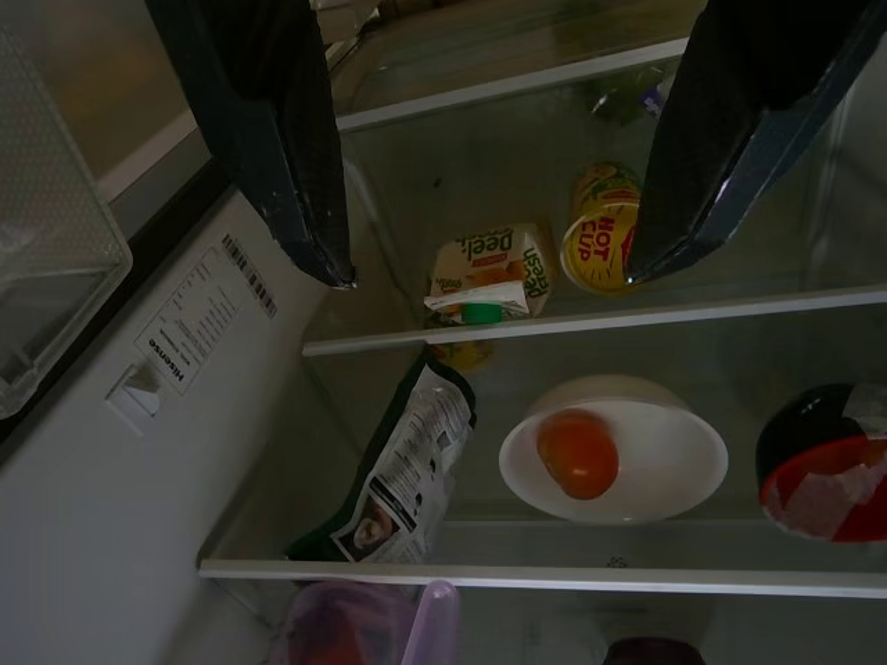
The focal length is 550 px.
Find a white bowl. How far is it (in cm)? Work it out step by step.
Pixel: (652, 464)
Opposite edges: (501, 449), (726, 449)
Span in the image = 726 - 501 = 225 px
Actual span ~ 16.3 cm
Depth = focal length * actual span / span in the image = 550 * 16.3 / 225 = 39.8 cm
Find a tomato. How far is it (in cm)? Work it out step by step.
Pixel: (577, 456)
Opposite edges: (548, 469), (611, 437)
Span in the image = sqrt((611 - 548)**2 + (469 - 437)**2) = 71 px
Actual span ~ 5.5 cm
Depth = focal length * actual span / span in the image = 550 * 5.5 / 71 = 42.6 cm
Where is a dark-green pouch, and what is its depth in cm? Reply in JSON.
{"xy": [401, 478], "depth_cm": 36.9}
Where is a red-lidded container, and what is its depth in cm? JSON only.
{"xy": [825, 478], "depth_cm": 41.2}
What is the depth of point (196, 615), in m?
0.33
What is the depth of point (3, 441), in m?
0.25
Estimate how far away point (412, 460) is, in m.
0.38
